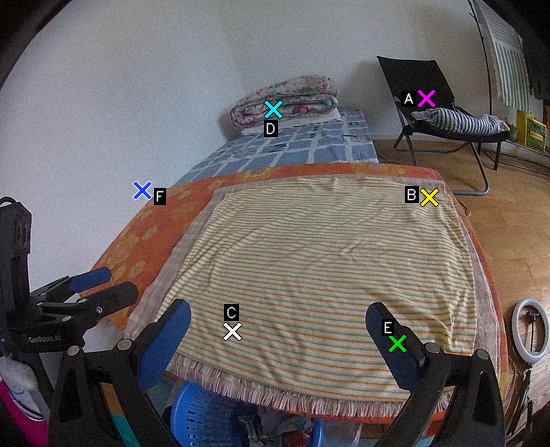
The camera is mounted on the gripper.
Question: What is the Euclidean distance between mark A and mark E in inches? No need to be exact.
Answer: I'd say 65 inches.

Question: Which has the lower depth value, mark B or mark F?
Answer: Mark B is nearer.

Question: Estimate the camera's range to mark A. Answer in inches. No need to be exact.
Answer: 37 inches, roughly.

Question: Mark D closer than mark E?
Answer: no

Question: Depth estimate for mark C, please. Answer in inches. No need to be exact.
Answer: Somewhere near 11 inches.

